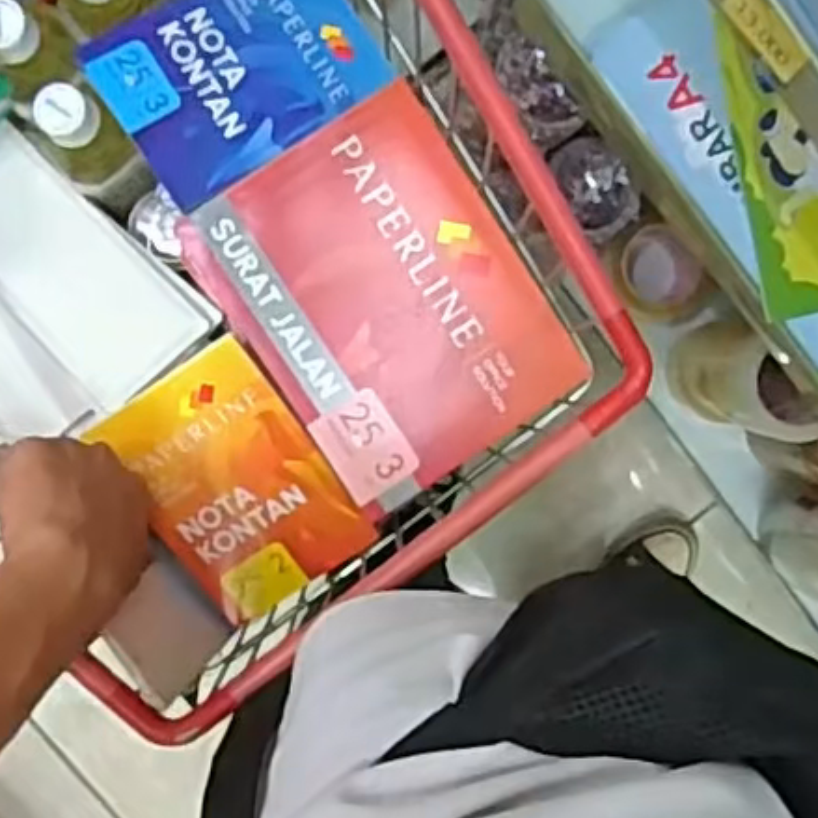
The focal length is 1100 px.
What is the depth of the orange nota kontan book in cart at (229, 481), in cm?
65.6
